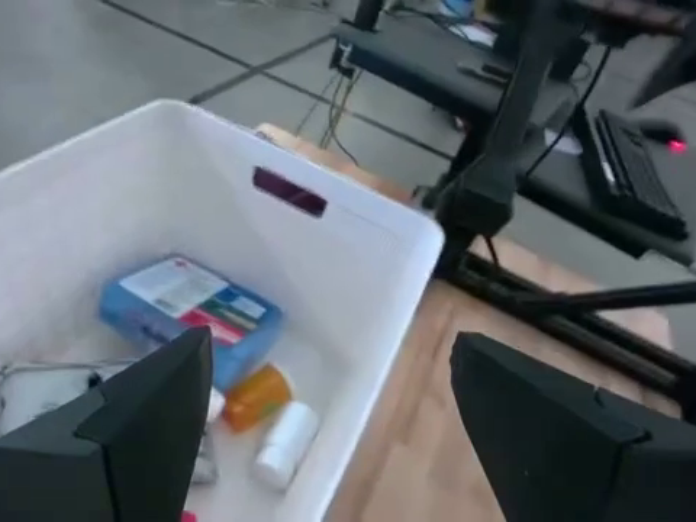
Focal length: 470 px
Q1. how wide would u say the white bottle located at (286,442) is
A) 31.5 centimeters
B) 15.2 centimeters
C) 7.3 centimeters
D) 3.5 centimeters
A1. D)

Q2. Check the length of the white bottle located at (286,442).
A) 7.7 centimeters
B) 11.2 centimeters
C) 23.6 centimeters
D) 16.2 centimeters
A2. A)

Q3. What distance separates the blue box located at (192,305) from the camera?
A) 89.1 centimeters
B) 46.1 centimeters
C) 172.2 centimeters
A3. B)

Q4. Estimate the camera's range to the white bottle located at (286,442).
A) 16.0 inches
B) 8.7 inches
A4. A)

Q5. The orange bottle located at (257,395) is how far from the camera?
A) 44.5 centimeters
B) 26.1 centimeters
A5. A)

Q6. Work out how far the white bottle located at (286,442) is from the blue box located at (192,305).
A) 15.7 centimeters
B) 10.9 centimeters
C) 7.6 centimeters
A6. A)

